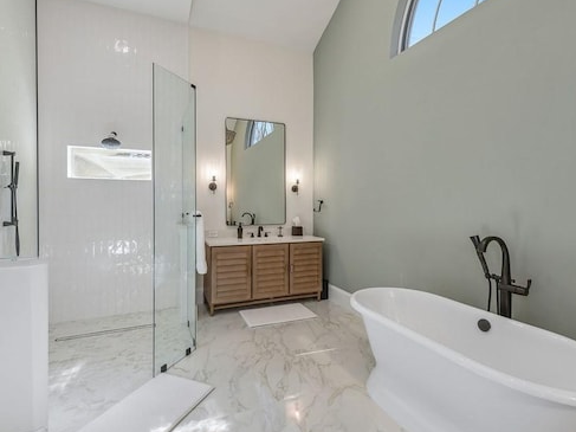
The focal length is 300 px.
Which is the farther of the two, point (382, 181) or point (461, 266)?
point (382, 181)

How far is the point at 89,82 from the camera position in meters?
3.03

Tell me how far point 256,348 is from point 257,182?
6.72 feet

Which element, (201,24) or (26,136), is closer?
(26,136)

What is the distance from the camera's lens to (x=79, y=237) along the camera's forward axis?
306 cm

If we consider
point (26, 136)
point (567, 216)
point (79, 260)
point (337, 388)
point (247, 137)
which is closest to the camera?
point (567, 216)

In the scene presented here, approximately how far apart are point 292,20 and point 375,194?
8.13ft

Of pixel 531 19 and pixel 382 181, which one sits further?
pixel 382 181

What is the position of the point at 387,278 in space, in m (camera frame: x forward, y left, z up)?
(3.01, -0.99, -0.62)

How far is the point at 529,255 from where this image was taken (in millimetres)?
1887

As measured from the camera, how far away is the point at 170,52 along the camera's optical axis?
3.36m

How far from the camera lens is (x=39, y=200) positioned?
2910 mm

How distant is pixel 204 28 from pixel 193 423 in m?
3.96

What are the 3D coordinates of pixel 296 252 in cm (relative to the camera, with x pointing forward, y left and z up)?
(361, -10, -44)

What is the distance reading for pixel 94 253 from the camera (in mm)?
3115

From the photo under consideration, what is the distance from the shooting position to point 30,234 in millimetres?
2421

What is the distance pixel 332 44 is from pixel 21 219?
147 inches

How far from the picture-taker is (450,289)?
241 cm

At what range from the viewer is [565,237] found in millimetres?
1705

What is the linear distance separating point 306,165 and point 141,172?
213 centimetres

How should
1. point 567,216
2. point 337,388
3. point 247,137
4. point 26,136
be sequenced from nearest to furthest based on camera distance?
point 567,216 → point 337,388 → point 26,136 → point 247,137

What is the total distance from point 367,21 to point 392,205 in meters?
2.01

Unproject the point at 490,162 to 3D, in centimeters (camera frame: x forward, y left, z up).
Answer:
(207, -141, 37)
